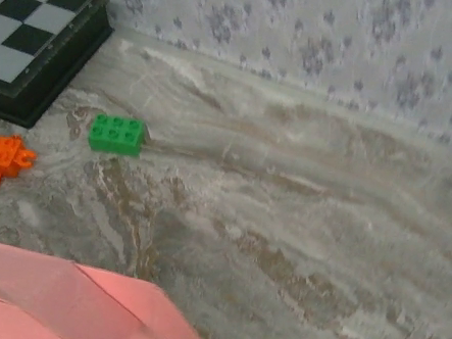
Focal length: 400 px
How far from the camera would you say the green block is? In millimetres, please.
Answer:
About 389 millimetres.
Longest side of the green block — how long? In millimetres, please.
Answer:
About 51 millimetres.
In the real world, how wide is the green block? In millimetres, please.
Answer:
About 36 millimetres.
